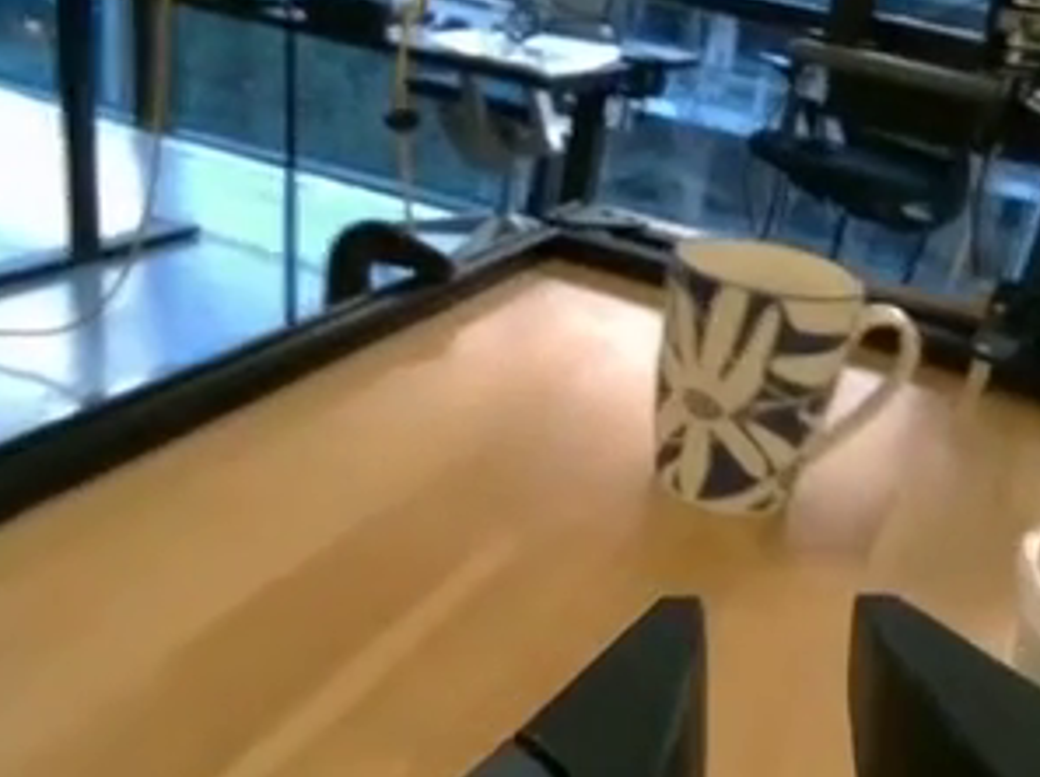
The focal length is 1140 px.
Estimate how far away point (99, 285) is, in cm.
274.5
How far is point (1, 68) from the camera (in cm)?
387.8
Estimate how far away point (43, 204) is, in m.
3.150
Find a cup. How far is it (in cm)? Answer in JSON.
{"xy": [768, 313], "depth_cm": 46.6}
